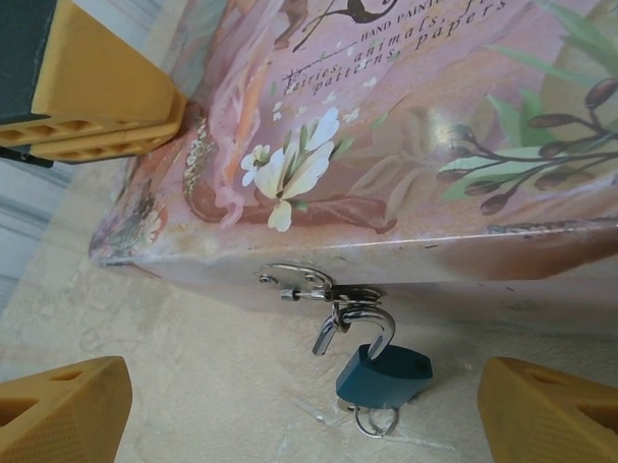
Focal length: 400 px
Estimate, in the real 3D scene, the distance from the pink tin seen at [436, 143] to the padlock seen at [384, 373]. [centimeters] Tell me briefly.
~7.9 cm

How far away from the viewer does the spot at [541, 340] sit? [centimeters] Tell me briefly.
Around 12.5 cm.

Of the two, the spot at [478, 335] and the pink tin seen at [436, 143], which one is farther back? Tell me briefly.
I'd go with the spot at [478, 335].

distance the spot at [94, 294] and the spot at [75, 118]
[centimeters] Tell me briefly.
My estimate is 30.0 cm.

